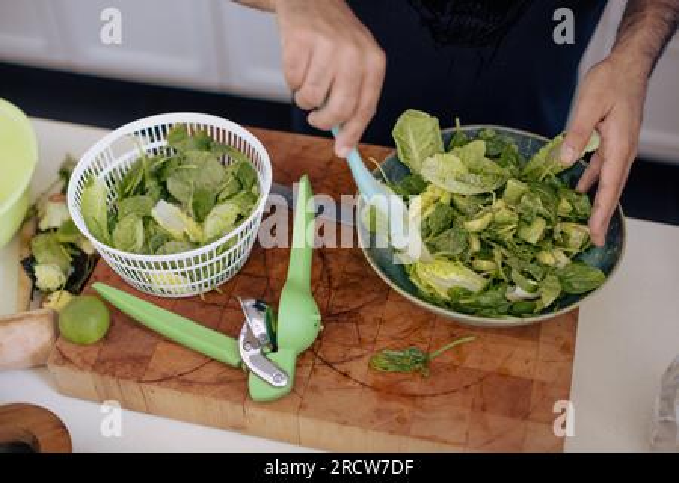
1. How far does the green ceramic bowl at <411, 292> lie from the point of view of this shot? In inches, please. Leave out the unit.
52.7
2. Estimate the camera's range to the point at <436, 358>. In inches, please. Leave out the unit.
51.5
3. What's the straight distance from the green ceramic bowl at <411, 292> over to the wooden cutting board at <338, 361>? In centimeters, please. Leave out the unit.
10.6
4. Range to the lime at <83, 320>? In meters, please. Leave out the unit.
1.314
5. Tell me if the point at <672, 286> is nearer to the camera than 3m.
yes
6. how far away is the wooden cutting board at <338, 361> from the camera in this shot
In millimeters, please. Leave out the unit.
1304
